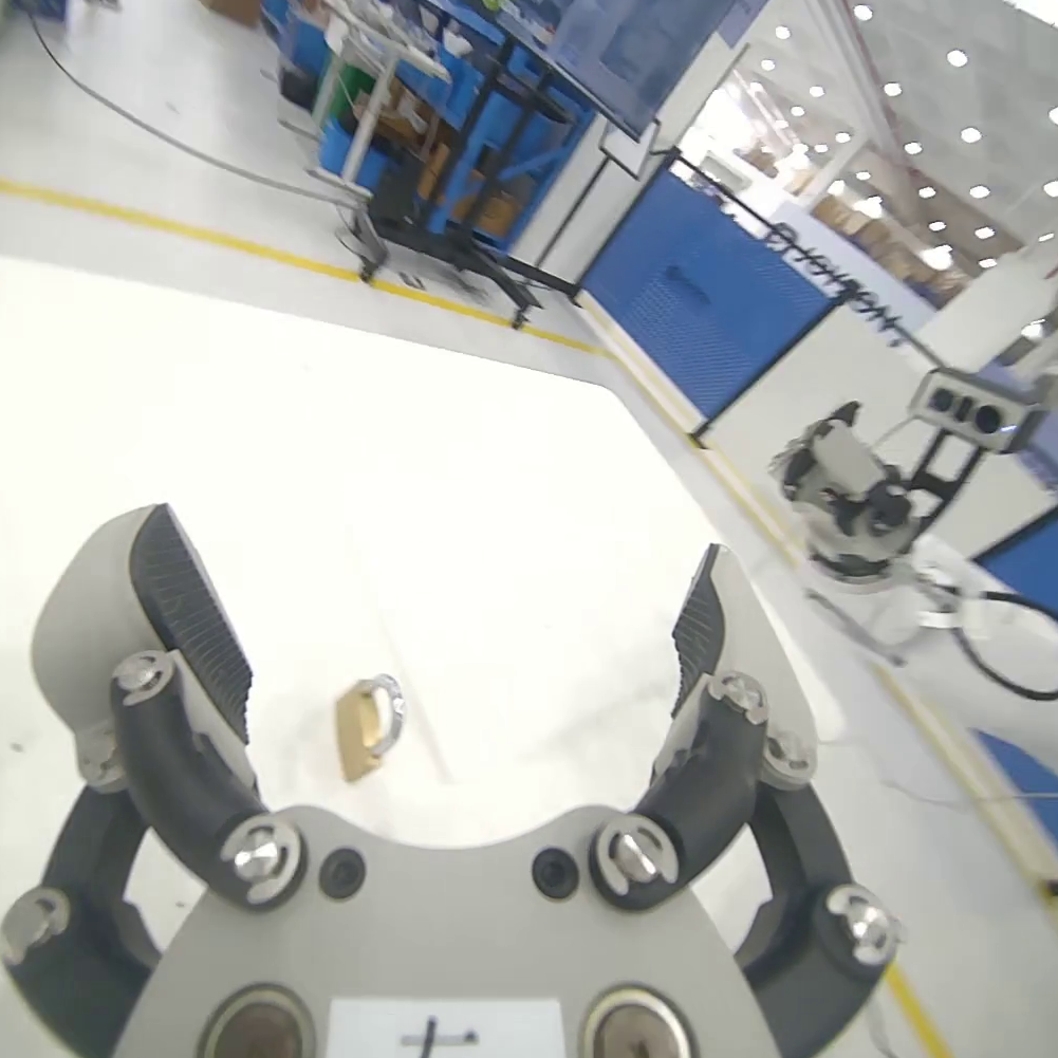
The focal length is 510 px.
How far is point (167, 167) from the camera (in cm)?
192.3
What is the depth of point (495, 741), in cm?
33.1
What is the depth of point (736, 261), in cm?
283.5
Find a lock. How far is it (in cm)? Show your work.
Pixel: (359, 727)
Opposite edges: (367, 679), (374, 769)
Size in pixels = sqrt((374 - 367)**2 + (769 - 679)**2) = 90 px
Actual size ~ 4.4 cm
Distance from the camera = focal length * actual size / size in pixels = 510 * 4.4 / 90 = 24.9 cm
